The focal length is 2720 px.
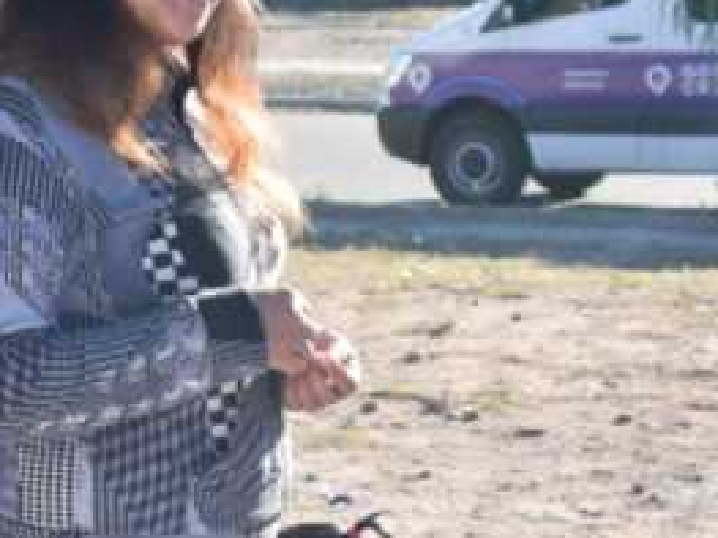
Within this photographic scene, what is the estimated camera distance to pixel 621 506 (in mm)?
8539

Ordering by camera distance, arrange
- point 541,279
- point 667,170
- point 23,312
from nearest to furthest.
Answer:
1. point 23,312
2. point 541,279
3. point 667,170

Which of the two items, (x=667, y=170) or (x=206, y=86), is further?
(x=667, y=170)

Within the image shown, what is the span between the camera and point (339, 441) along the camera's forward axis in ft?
31.0

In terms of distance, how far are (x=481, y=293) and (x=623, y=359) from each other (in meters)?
1.98

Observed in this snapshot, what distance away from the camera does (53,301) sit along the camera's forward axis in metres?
2.96

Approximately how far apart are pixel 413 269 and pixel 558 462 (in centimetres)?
502

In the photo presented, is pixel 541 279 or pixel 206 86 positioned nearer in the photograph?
pixel 206 86

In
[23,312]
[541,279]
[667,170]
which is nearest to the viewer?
[23,312]

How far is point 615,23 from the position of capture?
17.3 m

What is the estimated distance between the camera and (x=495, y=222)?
16.7 m

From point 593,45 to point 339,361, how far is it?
14567mm

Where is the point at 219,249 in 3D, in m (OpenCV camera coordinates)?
(-0.16, -0.02, 3.08)

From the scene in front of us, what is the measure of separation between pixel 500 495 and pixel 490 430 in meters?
1.08

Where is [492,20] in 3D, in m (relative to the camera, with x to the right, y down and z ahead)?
(0.87, -1.62, 17.72)

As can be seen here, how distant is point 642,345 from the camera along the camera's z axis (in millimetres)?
11619

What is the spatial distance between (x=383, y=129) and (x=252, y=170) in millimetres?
15003

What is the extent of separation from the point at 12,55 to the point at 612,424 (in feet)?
22.8

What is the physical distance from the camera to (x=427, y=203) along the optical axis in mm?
18172

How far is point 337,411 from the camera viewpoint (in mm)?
10010

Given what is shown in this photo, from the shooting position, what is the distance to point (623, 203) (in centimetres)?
1819

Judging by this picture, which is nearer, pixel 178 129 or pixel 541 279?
pixel 178 129

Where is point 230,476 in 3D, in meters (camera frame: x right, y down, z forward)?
(-0.14, 0.23, 3.06)
